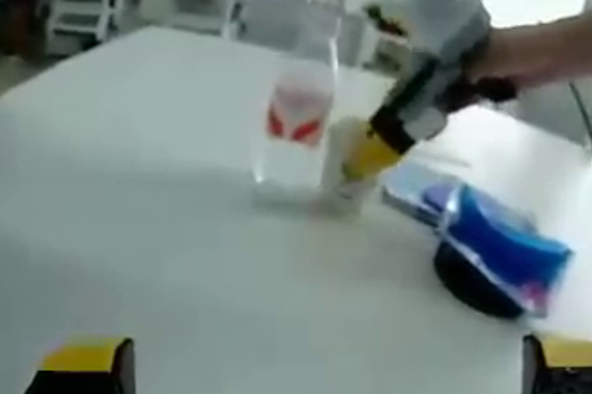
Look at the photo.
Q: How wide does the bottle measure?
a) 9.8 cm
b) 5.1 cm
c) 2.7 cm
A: b
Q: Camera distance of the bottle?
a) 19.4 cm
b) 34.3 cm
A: b
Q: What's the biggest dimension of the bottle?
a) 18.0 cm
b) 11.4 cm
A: a
